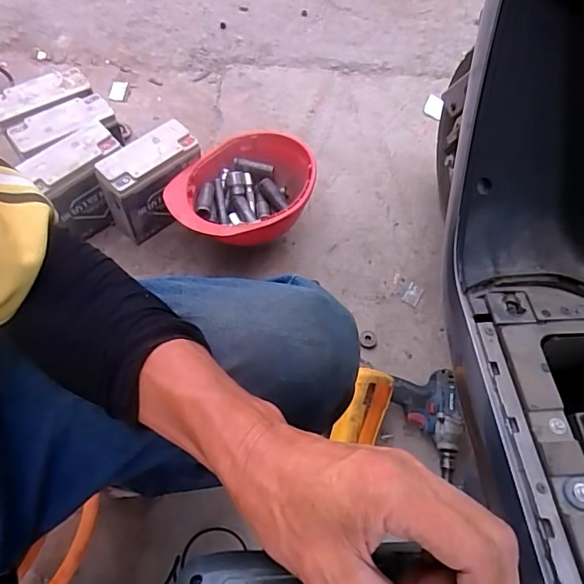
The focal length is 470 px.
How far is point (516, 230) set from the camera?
0.515 m

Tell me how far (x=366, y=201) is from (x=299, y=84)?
350 mm

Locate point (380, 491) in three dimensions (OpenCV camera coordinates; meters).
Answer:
(0.040, 0.091, 0.213)

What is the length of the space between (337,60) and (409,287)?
2.082 feet

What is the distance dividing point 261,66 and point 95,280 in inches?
38.00

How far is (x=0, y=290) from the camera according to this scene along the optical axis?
302 mm

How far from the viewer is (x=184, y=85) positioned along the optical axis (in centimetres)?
109.1

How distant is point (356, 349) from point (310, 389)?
5.6 cm

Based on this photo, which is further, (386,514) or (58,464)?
(58,464)

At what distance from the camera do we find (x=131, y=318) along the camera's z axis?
0.314 metres

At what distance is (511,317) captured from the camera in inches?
19.91

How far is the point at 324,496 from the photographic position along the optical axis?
224mm

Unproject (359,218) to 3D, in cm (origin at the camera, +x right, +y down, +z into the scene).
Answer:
(13.7, -15.0, 95.8)

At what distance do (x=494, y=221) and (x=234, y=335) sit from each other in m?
0.332

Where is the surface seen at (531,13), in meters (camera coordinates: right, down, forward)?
(0.217, -0.252, 0.425)

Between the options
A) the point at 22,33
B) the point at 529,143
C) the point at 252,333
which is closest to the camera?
the point at 252,333

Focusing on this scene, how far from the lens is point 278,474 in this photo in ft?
0.793

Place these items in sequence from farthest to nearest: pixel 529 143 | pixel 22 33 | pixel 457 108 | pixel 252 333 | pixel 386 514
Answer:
pixel 22 33 → pixel 457 108 → pixel 529 143 → pixel 252 333 → pixel 386 514

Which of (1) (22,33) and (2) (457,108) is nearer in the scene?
(2) (457,108)

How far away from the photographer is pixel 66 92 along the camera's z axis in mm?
830

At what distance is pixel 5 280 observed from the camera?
0.995ft

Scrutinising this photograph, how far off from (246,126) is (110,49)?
0.393 m

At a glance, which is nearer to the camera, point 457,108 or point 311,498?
point 311,498
